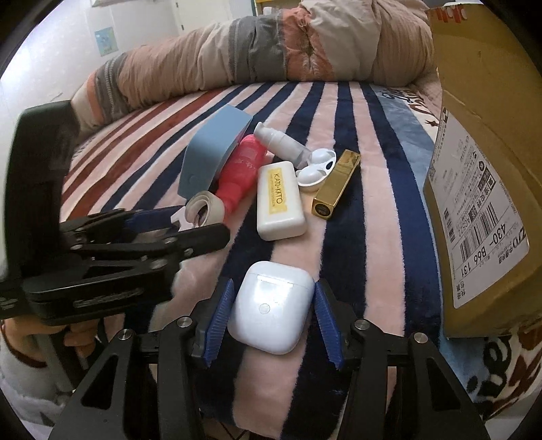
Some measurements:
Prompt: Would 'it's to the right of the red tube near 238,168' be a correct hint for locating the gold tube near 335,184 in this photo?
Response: yes

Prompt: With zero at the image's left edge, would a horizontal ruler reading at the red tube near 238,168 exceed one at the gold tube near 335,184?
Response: no

